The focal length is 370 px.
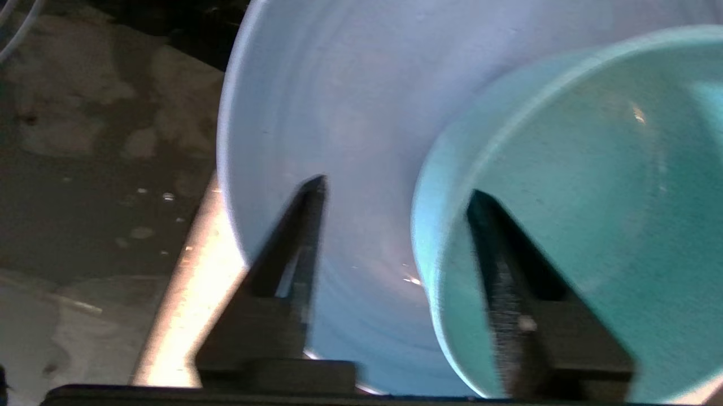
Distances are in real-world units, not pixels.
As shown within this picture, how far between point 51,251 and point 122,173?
0.059 metres

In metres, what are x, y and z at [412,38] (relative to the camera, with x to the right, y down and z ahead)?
(0.019, -0.065, 0.140)

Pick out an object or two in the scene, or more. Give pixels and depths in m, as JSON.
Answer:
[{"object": "teal bowl", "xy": [592, 197], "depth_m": 0.163}, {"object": "plate", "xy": [339, 113], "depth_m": 0.147}]

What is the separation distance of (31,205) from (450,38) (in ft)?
0.664

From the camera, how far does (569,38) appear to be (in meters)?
0.143

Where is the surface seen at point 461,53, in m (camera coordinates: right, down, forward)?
(0.038, -0.061, 0.144)

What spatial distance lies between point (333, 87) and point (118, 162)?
0.105 m

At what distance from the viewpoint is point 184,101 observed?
0.153 m

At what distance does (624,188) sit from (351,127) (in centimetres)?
12.3

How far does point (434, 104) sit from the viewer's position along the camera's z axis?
150mm

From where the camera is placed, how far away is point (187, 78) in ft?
0.492

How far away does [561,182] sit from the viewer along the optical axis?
0.159 meters

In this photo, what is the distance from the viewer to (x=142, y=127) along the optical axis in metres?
0.159

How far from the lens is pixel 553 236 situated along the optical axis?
0.167 meters

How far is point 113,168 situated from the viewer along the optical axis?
16.6 centimetres
